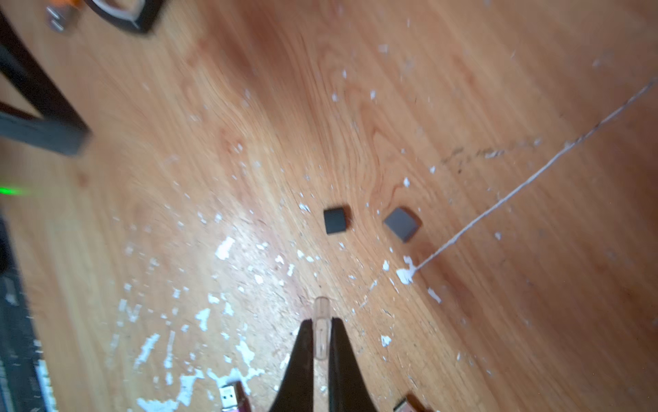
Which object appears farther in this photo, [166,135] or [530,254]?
[166,135]

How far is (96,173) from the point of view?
23.1cm

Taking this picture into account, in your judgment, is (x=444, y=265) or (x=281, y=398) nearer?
(x=281, y=398)

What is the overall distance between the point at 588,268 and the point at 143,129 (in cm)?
35.3

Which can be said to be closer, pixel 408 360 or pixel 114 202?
pixel 408 360

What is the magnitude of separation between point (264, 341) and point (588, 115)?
0.842 feet

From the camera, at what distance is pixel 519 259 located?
0.468 ft

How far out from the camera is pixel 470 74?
0.512 ft

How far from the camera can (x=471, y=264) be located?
148mm

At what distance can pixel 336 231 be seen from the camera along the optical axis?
16.3 cm

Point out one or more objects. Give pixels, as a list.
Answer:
- clear cover (321, 307)

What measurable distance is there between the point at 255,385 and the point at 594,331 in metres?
0.221

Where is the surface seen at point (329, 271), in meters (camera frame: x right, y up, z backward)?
(0.005, -0.048, -0.170)

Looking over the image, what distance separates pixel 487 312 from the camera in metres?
0.145

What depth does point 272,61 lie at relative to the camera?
193 millimetres

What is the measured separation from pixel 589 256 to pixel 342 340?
6.30 inches

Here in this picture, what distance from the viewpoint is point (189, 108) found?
210 millimetres

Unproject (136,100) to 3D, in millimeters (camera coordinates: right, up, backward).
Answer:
(-183, 92, -226)
